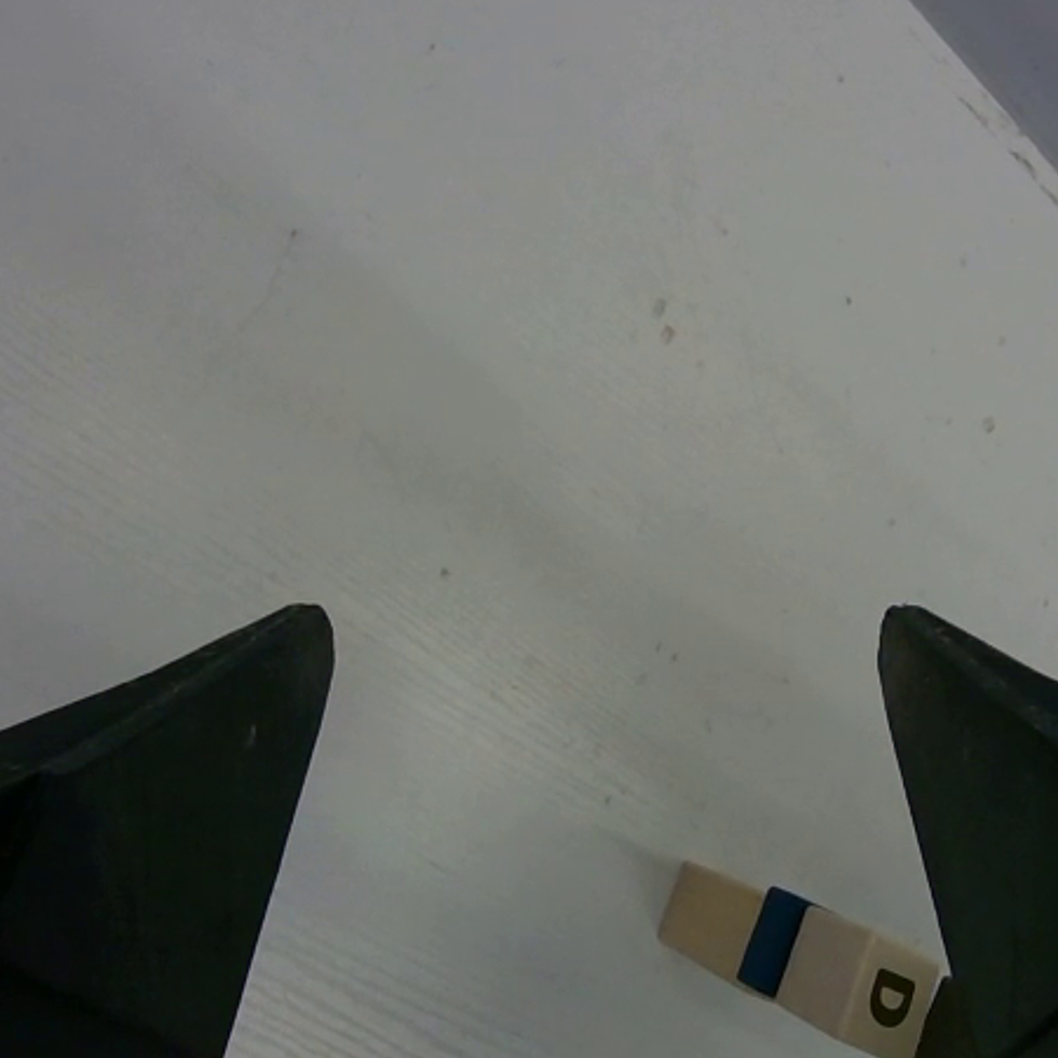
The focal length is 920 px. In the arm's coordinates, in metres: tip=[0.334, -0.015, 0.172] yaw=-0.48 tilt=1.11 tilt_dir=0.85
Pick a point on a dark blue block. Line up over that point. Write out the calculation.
Dark blue block: pixel (780, 923)
Where the gripper would land: (373, 696)
Offset right in the image ~ 0.121 m
Offset up in the image ~ -0.072 m
Image right, in the arm's axes = (cos(yaw), sin(yaw)) = (cos(-0.48), sin(-0.48)) = (0.887, -0.462)
Image up, in the arm's axes = (-sin(yaw), cos(yaw)) = (0.462, 0.887)
Move = offset right * image right + offset up * image up = 0.121 * (0.887, -0.462) + (-0.072) * (0.462, 0.887) = (0.074, -0.120) m
New position = tip + move = (0.334, -0.015) + (0.074, -0.120) = (0.408, -0.135) m
Distance to move = sqrt(0.074**2 + (-0.120)**2) = 0.141 m
Lined up to begin with (within 0.02 m)? 0.141 >= 0.02, so no
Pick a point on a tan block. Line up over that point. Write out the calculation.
Tan block: pixel (857, 984)
Where the gripper would land: (373, 696)
Offset right in the image ~ 0.125 m
Offset up in the image ~ -0.084 m
Image right, in the arm's axes = (cos(yaw), sin(yaw)) = (cos(-0.48), sin(-0.48)) = (0.887, -0.462)
Image up, in the arm's axes = (-sin(yaw), cos(yaw)) = (0.462, 0.887)
Move = offset right * image right + offset up * image up = 0.125 * (0.887, -0.462) + (-0.084) * (0.462, 0.887) = (0.072, -0.132) m
New position = tip + move = (0.334, -0.015) + (0.072, -0.132) = (0.406, -0.147) m
Distance to move = sqrt(0.072**2 + (-0.132)**2) = 0.150 m
Lined up to begin with (within 0.02 m)? 0.150 >= 0.02, so no
